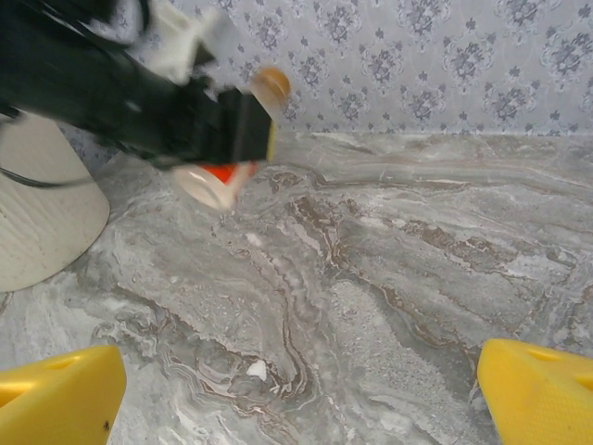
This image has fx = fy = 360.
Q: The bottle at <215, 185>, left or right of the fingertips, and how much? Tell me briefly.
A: For the bottle at <215, 185>: 2.6 inches left.
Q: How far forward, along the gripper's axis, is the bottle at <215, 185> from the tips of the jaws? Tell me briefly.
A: Roughly 8.0 inches.
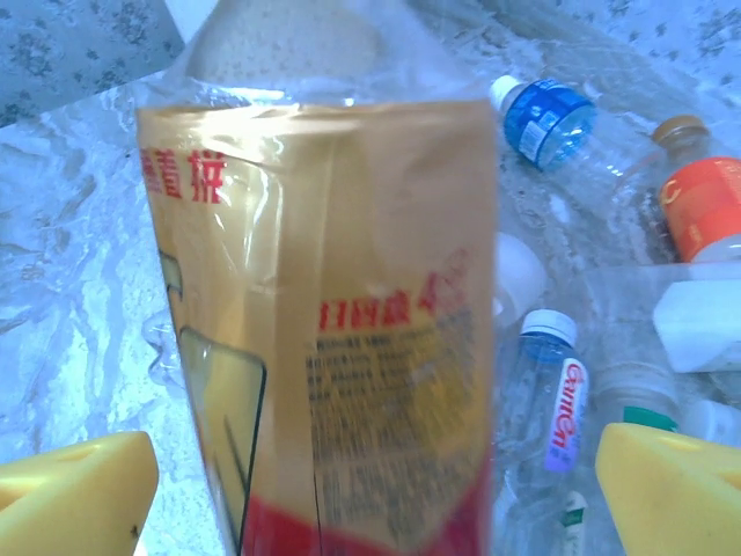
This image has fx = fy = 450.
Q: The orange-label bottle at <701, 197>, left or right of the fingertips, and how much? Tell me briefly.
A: For the orange-label bottle at <701, 197>: 8.9 inches right.
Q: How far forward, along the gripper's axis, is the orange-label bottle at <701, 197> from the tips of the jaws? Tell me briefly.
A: Roughly 9.1 inches.
